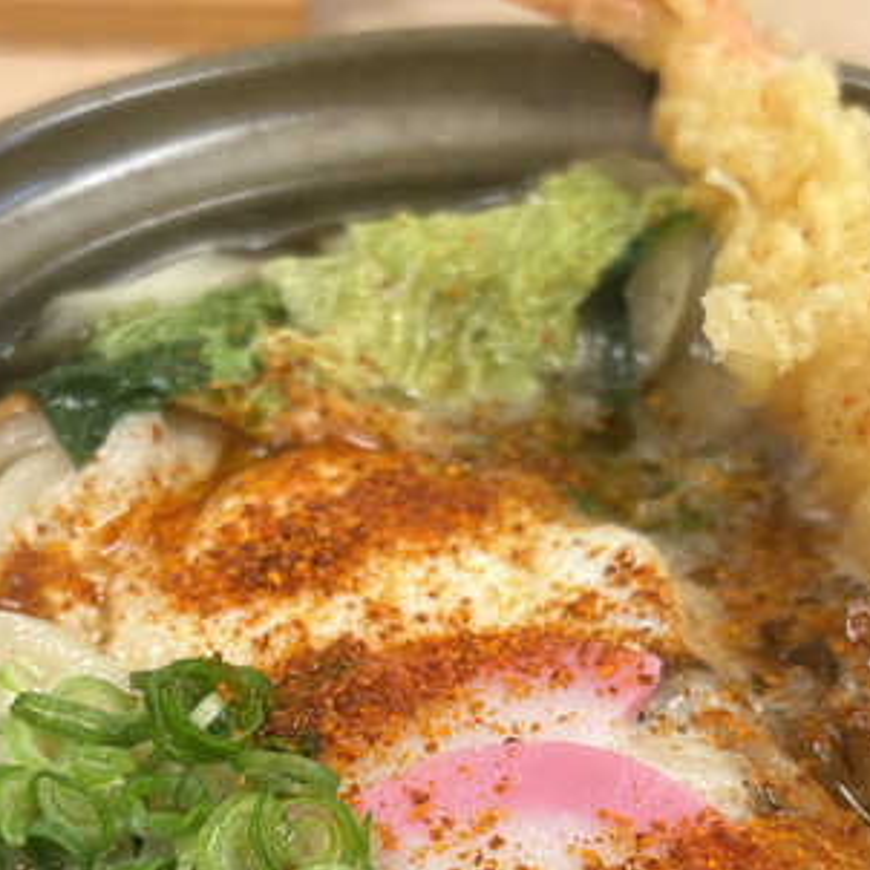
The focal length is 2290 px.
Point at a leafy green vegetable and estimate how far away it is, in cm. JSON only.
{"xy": [465, 289], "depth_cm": 30.5}
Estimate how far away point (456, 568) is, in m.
0.278
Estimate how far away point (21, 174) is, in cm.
29.3
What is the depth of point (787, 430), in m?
0.298
